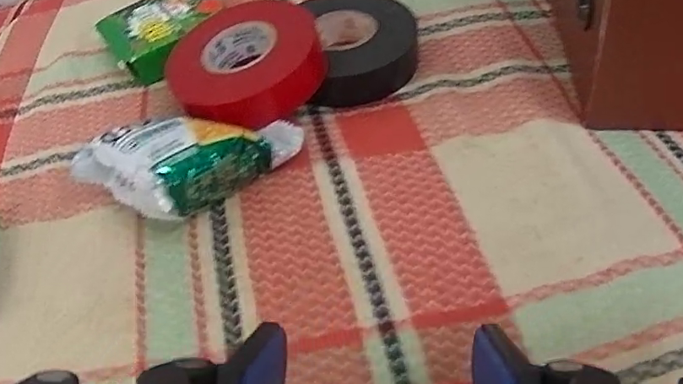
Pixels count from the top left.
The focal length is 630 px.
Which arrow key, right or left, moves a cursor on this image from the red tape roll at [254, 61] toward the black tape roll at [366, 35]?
right
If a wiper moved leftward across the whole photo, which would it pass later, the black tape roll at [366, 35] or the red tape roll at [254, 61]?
the red tape roll
